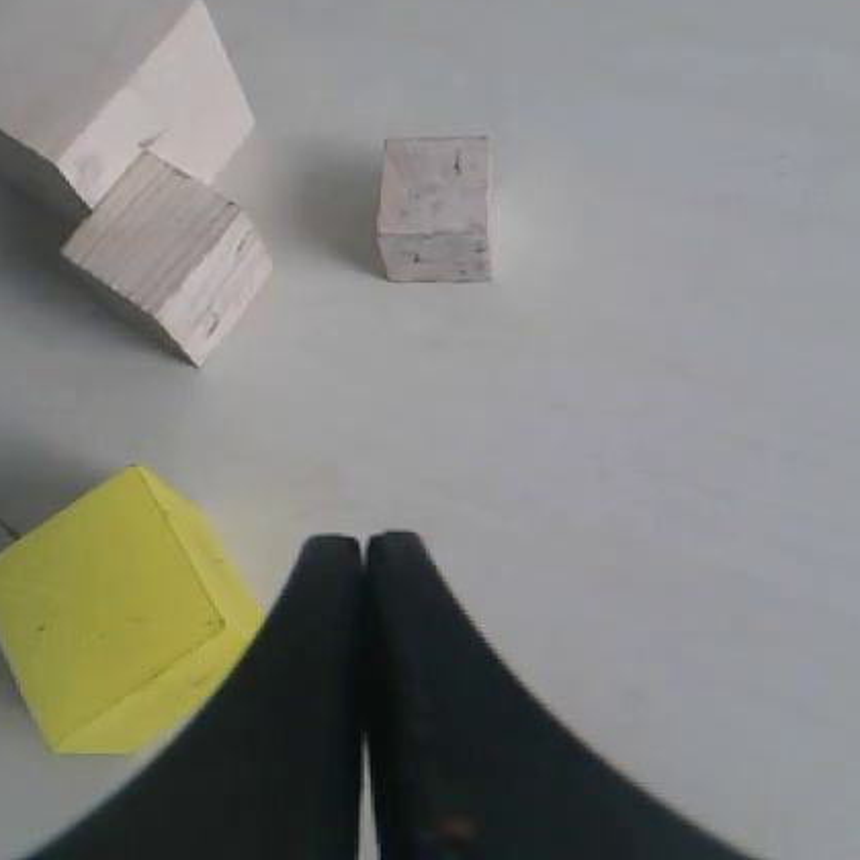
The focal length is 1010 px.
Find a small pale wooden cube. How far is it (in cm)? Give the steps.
Position in the image: (433, 220)
Edges: (434, 138), (434, 281)
Size in the image = 281 - 138 = 143 px
Actual size ≈ 5.3 cm
Depth = focal length · actual size / size in the image = 1010 · 5.3 / 143 = 37.4 cm
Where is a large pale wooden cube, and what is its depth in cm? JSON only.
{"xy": [78, 62], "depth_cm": 35.4}
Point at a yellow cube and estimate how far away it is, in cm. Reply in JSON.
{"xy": [119, 609], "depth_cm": 29.7}
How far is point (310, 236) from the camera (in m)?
0.404
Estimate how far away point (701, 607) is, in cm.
32.5
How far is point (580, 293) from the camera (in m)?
0.374
